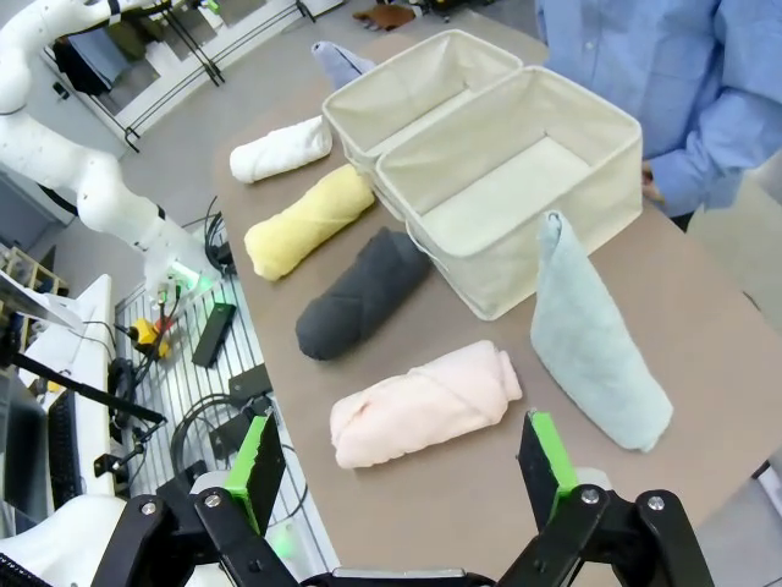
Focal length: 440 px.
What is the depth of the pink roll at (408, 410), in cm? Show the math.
Actual span ~ 21.0 cm
Opposite edges: (332, 437), (514, 373)
Span in the image = sqrt((514 - 332)**2 + (437 - 373)**2) = 193 px
Depth = focal length * actual span / span in the image = 440 * 21.0 / 193 = 47.9 cm
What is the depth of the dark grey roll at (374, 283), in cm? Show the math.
Actual span ~ 20.0 cm
Opposite edges: (306, 355), (412, 244)
Span in the image = sqrt((412 - 306)**2 + (355 - 244)**2) = 153 px
Depth = focal length * actual span / span in the image = 440 * 20.0 / 153 = 57.5 cm
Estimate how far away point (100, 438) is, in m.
0.839
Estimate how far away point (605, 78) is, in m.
0.567
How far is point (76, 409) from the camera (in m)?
0.911
